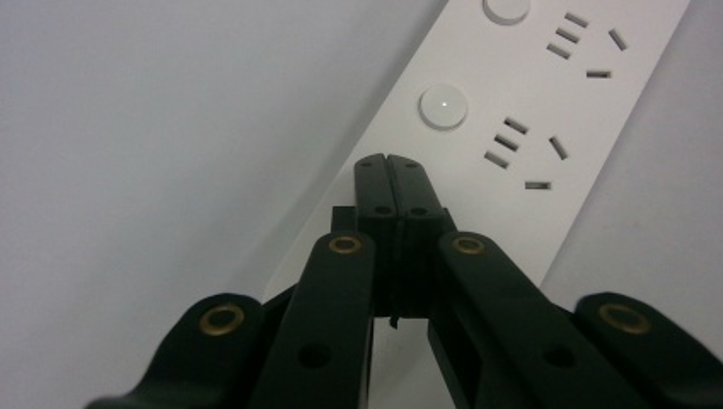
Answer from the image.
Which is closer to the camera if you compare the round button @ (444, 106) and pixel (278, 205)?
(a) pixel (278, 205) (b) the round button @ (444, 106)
b
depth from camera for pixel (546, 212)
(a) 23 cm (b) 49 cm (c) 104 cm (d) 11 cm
d
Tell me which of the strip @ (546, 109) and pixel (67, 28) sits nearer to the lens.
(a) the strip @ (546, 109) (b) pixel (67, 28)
a
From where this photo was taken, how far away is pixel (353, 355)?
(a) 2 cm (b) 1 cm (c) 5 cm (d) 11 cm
c
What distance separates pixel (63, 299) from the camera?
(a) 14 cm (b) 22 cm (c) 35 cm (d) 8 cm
a
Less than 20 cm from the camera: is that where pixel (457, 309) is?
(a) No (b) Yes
b
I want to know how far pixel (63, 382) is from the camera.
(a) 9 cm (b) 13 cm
b
